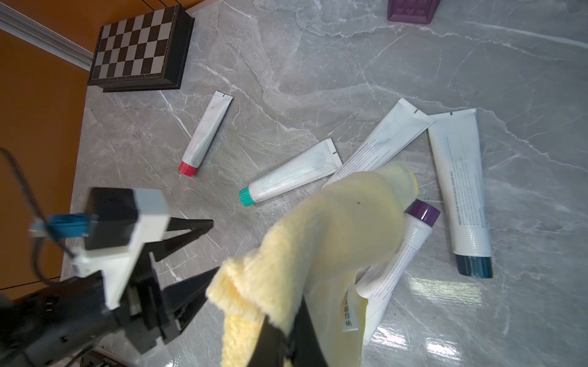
Between point x=428, y=275 and point x=296, y=137, how much farther out is the latter, in centimeters?
9.0 cm
How far away from the viewer does point x=96, y=236 sit, in centimeters?
13.7 cm
hey which is further back, point x=86, y=282 or point x=343, y=90
point x=343, y=90
How far off is point x=86, y=282 from point x=439, y=90, in centimeters?
41.7 cm
is the camera less than 10 cm away from point x=439, y=90
Reply YES or NO.
NO
Distance between point x=428, y=275 and point x=96, y=236 please
In centimeters, please.
31.5 cm
Find out if point x=182, y=277 is farther than 30 cm from the camera
Reply YES or NO.
YES
Next, the distance between point x=182, y=277 and point x=296, y=137. In centimeters, please.
32.0 cm
